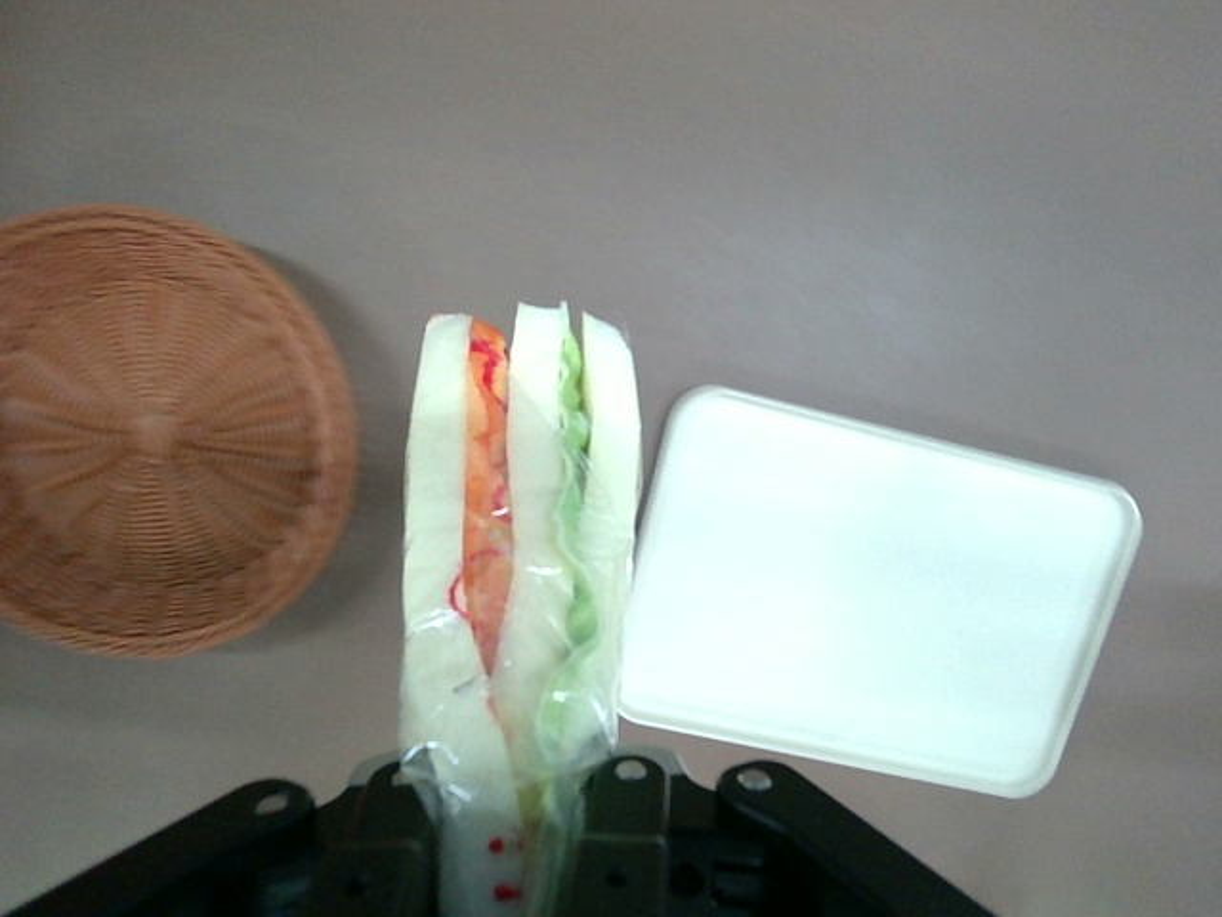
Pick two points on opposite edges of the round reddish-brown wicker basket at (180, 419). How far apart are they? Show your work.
Actual size: about 28.7 cm
Opposite edges: (178, 218), (178, 654)
Apparent size = 654 - 218 = 436 px
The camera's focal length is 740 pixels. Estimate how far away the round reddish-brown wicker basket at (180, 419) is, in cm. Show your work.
Distance = focal length * actual size / apparent size = 740 * 28.7 / 436 = 48.7 cm
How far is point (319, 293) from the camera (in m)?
0.525
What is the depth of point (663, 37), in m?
0.515
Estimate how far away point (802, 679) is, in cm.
58.4
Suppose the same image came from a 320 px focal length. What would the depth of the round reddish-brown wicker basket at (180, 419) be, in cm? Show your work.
Distance = focal length * actual size / apparent size = 320 * 28.7 / 436 = 21.1 cm
